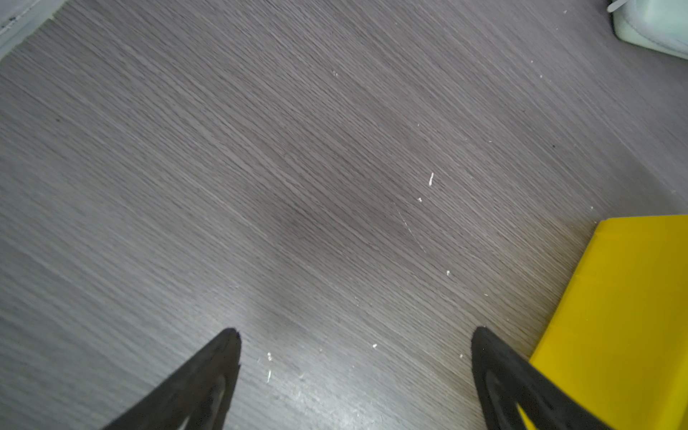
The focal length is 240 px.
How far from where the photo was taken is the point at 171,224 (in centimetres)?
14.2

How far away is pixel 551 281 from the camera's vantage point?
0.657ft

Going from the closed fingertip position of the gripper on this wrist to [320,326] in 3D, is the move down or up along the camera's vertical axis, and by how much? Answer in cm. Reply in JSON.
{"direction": "down", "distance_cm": 2.0}

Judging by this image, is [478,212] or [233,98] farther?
[478,212]

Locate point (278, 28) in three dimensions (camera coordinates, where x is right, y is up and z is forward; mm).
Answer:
(-47, 116, 165)

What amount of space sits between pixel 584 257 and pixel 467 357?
0.135m

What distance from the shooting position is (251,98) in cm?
15.7

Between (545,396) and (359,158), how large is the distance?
0.141m

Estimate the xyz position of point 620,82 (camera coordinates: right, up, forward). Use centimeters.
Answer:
(27.2, 11.8, 23.8)

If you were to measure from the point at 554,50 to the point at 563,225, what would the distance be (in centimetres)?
15.0

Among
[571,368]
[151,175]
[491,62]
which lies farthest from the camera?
[491,62]

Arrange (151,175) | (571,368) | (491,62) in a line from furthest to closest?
(491,62) > (571,368) > (151,175)

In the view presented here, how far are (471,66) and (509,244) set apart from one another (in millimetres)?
140

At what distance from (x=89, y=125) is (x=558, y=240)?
1.119ft

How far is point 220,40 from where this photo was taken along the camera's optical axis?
6.14 inches

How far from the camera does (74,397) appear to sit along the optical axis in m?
0.126

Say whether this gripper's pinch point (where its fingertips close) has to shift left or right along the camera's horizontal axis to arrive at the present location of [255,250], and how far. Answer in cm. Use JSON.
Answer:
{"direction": "left", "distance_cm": 5.6}

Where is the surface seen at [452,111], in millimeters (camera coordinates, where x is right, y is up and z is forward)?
(84, 73, 191)

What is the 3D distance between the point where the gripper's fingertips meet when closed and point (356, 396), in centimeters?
9.1

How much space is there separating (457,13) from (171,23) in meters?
0.212

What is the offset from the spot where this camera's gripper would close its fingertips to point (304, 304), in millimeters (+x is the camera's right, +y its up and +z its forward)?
(-26, -6, 61)

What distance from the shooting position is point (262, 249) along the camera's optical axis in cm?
15.2

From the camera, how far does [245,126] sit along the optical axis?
0.155 m

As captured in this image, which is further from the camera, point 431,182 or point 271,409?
point 431,182

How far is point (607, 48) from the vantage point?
0.237 m

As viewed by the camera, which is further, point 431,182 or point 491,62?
point 491,62

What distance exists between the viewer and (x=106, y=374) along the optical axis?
0.426ft
